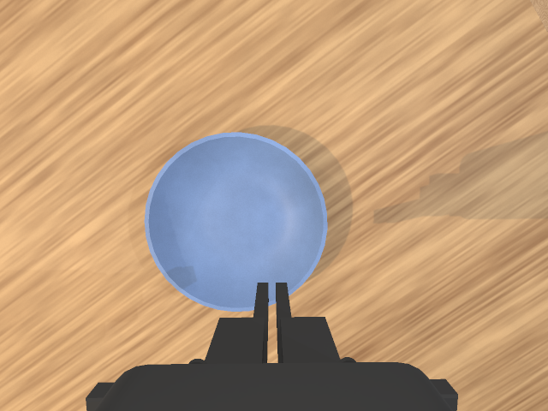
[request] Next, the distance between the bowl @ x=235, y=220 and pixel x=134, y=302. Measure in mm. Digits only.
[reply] 112
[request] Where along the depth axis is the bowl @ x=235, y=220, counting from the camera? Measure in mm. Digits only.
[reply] 239
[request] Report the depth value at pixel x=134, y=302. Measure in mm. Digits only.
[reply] 251
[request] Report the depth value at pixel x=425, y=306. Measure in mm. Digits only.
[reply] 255
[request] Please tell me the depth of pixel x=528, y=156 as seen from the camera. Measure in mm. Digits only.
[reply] 239
